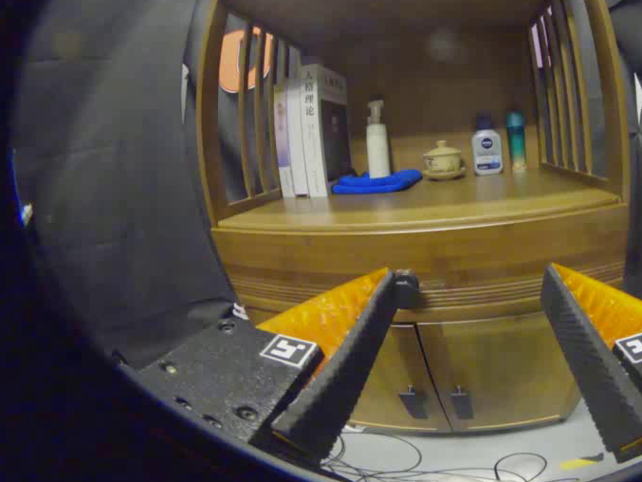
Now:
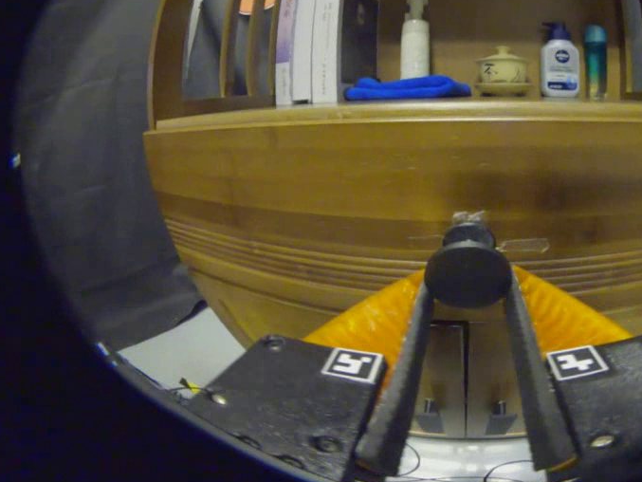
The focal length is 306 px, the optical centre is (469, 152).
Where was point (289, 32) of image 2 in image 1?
[285, 143]
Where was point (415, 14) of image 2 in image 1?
[375, 119]
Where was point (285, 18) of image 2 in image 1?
[280, 131]
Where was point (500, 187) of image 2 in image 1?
[416, 260]
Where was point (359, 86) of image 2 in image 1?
[341, 184]
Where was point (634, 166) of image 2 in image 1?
[482, 248]
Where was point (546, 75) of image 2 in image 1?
[476, 159]
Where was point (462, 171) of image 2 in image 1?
[398, 254]
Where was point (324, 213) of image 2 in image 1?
[338, 273]
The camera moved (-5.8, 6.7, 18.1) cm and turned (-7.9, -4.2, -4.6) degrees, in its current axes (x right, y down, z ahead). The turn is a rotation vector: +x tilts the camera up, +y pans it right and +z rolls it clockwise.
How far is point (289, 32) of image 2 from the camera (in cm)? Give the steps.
In image 1: (285, 143)
Lens distortion: too large to triangulate
Estimated depth: about 32.0 cm
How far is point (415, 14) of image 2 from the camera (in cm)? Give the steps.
In image 1: (375, 119)
Lens distortion: too large to triangulate
Estimated depth: about 43.5 cm
